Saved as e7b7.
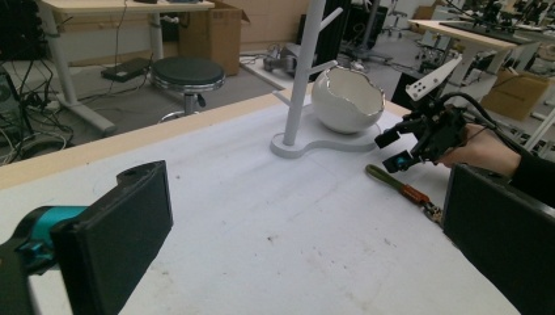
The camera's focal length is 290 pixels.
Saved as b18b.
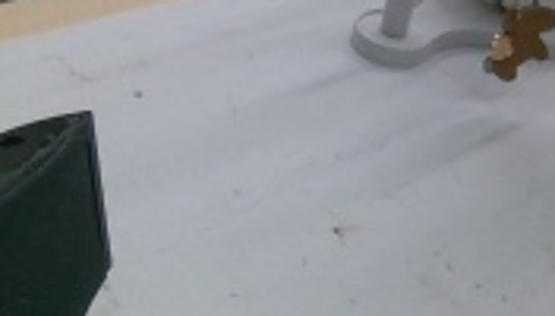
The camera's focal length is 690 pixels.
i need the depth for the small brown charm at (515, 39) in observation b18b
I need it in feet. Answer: 1.2 ft
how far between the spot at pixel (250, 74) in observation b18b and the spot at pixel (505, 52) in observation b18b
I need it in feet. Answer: 0.5 ft
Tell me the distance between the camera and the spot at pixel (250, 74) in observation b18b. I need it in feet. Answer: 1.5 ft
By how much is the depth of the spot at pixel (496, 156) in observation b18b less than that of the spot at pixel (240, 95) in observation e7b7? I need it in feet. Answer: 5.7 ft
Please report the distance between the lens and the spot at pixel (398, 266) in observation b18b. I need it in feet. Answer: 1.1 ft
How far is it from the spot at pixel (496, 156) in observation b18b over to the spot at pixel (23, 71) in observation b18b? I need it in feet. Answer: 1.0 ft
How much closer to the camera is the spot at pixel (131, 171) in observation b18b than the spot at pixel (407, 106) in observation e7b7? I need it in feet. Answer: 6.0 ft
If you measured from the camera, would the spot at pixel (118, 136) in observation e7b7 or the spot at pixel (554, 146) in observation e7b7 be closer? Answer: The spot at pixel (118, 136) in observation e7b7
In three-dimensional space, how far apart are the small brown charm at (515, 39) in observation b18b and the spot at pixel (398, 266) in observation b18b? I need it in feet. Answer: 0.5 ft
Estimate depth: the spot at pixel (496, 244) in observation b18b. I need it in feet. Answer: 1.2 ft
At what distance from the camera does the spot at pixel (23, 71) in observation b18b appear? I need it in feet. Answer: 1.4 ft
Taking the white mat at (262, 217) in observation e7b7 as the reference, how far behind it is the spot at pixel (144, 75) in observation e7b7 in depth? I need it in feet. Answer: 5.9 ft
